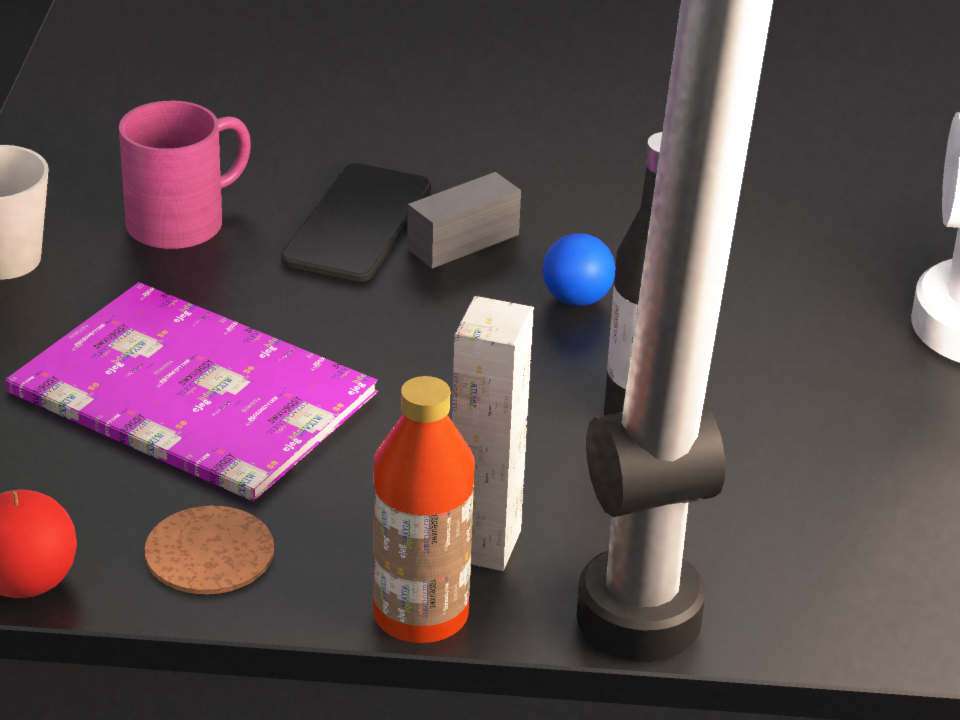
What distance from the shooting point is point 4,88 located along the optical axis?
154.41 inches

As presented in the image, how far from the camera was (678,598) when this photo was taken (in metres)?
1.475

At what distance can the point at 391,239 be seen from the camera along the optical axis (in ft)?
6.084

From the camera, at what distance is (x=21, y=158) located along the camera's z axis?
71.31 inches

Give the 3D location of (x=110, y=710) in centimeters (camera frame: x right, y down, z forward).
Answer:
(-44.0, 41.8, 273.3)

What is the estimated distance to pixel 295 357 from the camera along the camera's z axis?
1.714 metres

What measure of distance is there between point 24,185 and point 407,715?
111.4 centimetres

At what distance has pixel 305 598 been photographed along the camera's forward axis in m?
1.516

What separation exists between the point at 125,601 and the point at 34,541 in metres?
0.078

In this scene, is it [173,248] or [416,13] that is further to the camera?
[416,13]

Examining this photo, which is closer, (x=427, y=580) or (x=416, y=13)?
(x=427, y=580)

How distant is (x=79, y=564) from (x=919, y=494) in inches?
23.13

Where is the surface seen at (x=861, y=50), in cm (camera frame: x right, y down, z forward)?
(35.9, -29.1, 215.7)

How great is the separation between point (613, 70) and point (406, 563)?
0.790m

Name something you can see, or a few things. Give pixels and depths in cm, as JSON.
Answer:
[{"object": "mug", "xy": [176, 172], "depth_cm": 180.7}, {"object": "coaster", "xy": [209, 549], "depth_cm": 154.6}]

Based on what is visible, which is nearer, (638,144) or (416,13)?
(638,144)

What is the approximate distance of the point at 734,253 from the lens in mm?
1869

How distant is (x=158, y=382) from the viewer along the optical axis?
1.684 m
